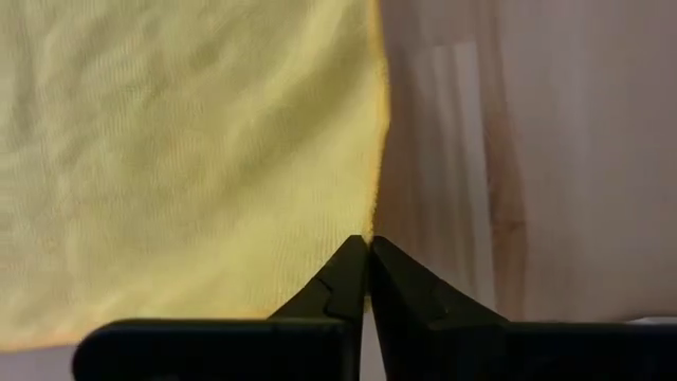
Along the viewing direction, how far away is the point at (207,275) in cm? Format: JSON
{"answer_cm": 14.8}
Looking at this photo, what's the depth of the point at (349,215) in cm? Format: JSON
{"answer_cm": 14.3}
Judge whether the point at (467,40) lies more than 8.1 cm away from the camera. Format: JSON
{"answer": true}
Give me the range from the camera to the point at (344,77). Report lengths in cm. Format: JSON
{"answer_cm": 14.2}
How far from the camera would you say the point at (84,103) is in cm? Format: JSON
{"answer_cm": 14.5}
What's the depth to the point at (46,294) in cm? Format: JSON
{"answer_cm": 15.1}
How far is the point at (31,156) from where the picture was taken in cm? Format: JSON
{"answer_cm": 14.6}
